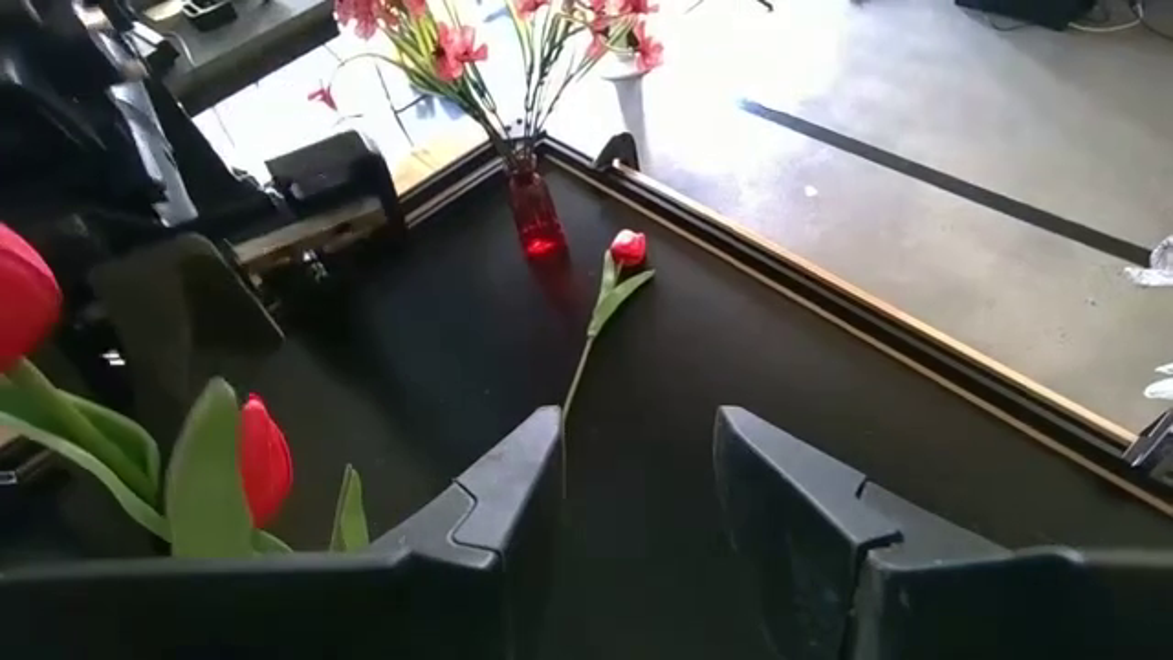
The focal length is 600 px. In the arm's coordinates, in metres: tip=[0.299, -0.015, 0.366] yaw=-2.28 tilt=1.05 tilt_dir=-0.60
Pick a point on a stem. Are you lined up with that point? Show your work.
Stem: at (26, 376)
Spot straight below the gripper: below the picture
Offset right in the picture ~ -0.151 m
Offset up in the picture ~ 0.027 m
Picture right, in the arm's axes = (cos(yaw), sin(yaw)) = (cos(-2.28), sin(-2.28)) = (-0.651, -0.759)
Picture up, in the arm's axes = (-sin(yaw), cos(yaw)) = (0.759, -0.651)
Move = offset right * picture right + offset up * picture up = -0.151 * (-0.651, -0.759) + 0.027 * (0.759, -0.651) = (0.119, 0.097) m
Target = tip + move = (0.299, -0.015) + (0.119, 0.097) = (0.418, 0.082) m
Length of the move = sqrt(0.119**2 + 0.097**2) = 0.154 m
Lined up (within 0.02 m)? 0.154 >= 0.02, so no
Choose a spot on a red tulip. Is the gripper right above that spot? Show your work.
Red tulip: at (30, 294)
Spot straight below the gripper: below the picture
Offset right in the picture ~ -0.153 m
Offset up in the picture ~ 0.045 m
Picture right, in the arm's axes = (cos(yaw), sin(yaw)) = (cos(-2.28), sin(-2.28)) = (-0.651, -0.759)
Picture up, in the arm's axes = (-sin(yaw), cos(yaw)) = (0.759, -0.651)
Move = offset right * picture right + offset up * picture up = -0.153 * (-0.651, -0.759) + 0.045 * (0.759, -0.651) = (0.134, 0.087) m
Target = tip + move = (0.299, -0.015) + (0.134, 0.087) = (0.433, 0.072) m
Length of the move = sqrt(0.134**2 + 0.087**2) = 0.160 m
Lined up (within 0.02 m)? 0.160 >= 0.02, so no
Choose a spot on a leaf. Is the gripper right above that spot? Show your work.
Leaf: at (209, 516)
Spot straight below the gripper: below the picture
Offset right in the picture ~ -0.117 m
Offset up in the picture ~ 0.003 m
Picture right, in the arm's axes = (cos(yaw), sin(yaw)) = (cos(-2.28), sin(-2.28)) = (-0.651, -0.759)
Picture up, in the arm's axes = (-sin(yaw), cos(yaw)) = (0.759, -0.651)
Move = offset right * picture right + offset up * picture up = -0.117 * (-0.651, -0.759) + 0.003 * (0.759, -0.651) = (0.078, 0.087) m
Target = tip + move = (0.299, -0.015) + (0.078, 0.087) = (0.377, 0.072) m
Length of the move = sqrt(0.078**2 + 0.087**2) = 0.117 m
Lined up (within 0.02 m)? 0.117 >= 0.02, so no
